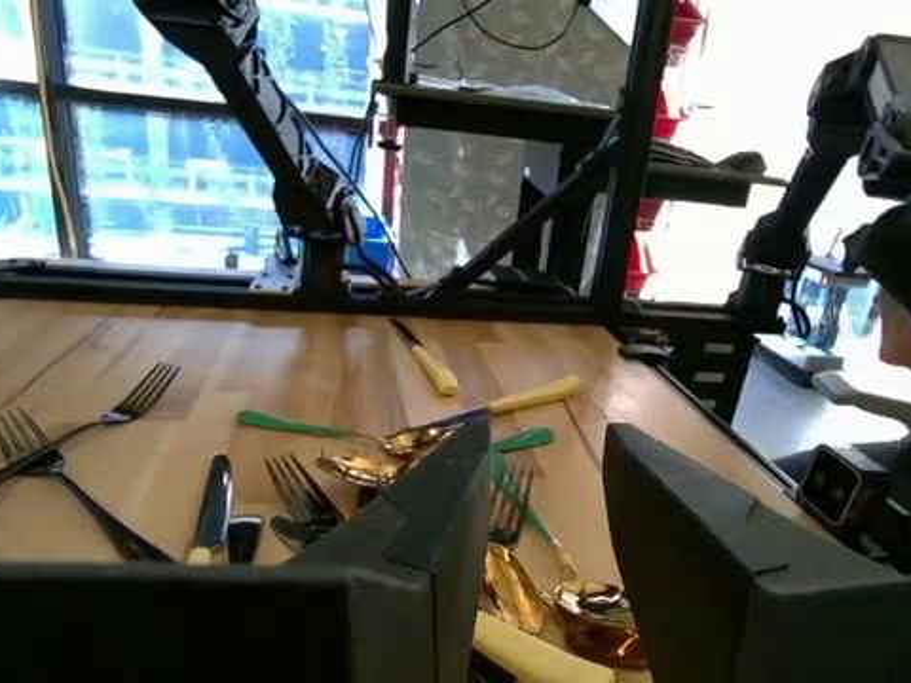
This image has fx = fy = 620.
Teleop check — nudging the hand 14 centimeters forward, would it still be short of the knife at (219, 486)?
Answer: yes
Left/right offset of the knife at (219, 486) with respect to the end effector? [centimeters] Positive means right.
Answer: -18.8
